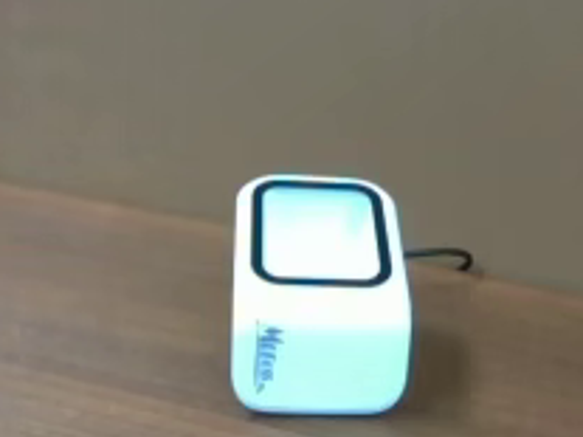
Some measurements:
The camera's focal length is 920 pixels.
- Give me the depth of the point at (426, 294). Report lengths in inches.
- About 23.8 inches.
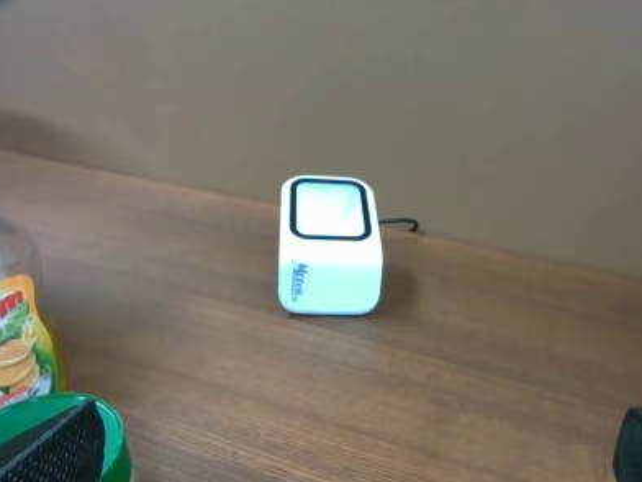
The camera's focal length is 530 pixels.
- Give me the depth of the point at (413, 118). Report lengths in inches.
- About 23.2 inches.
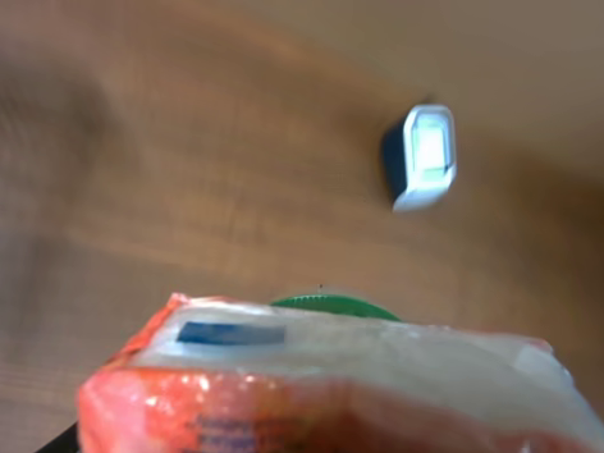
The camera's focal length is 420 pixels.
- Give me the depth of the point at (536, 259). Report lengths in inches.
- About 28.5 inches.
